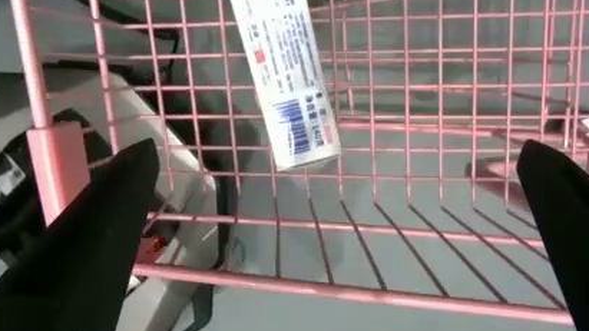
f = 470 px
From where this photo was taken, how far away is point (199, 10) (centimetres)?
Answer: 90.3 centimetres
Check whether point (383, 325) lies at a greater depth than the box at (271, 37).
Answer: yep
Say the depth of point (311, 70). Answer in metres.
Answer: 0.267 metres
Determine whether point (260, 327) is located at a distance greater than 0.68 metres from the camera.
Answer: yep
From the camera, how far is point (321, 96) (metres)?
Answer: 0.271 metres
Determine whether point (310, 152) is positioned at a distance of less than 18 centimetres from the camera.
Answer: nope
